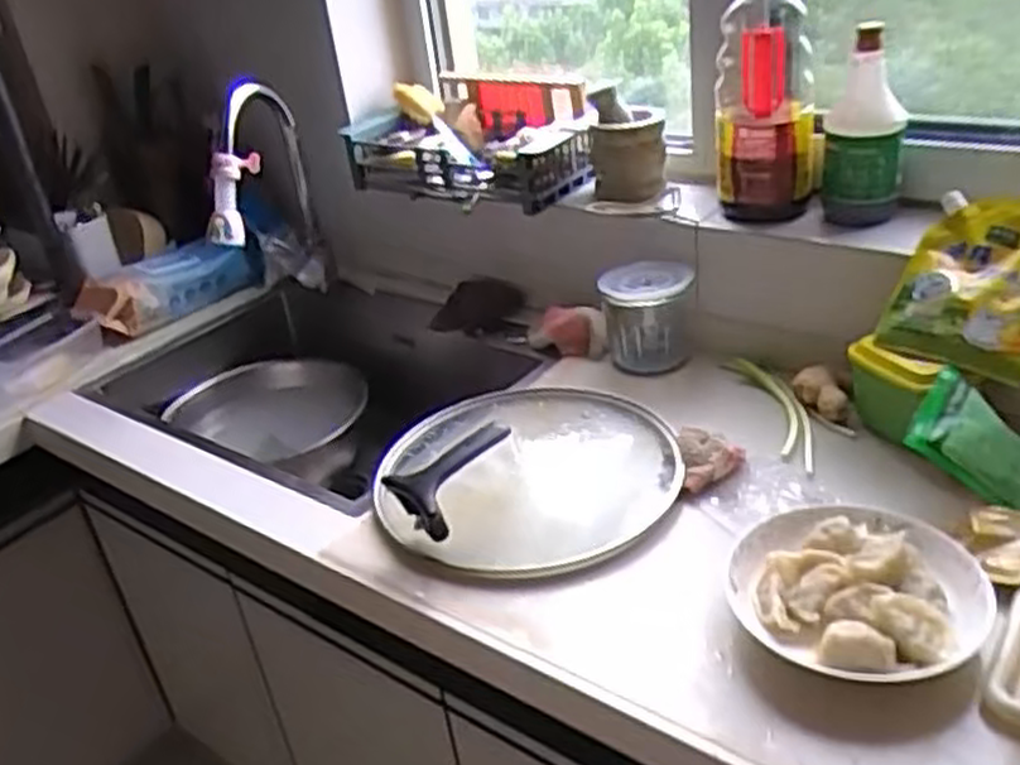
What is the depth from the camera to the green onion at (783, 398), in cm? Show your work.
Opposite edges: (738, 357), (813, 474)
Actual size across the view: about 16.3 cm
Size in pixels = sqrt((813 - 738)^2 + (474 - 357)^2) = 139 px
Focal length: about 950 px
Depth = focal length * actual size / size in pixels = 950 * 16.3 / 139 = 111.4 cm
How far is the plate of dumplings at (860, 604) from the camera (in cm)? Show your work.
Opposite edges: (725, 594), (995, 594)
Actual size across the view: about 22.8 cm
Size in pixels = 995 - 725 = 270 px
Depth = focal length * actual size / size in pixels = 950 * 22.8 / 270 = 80.2 cm
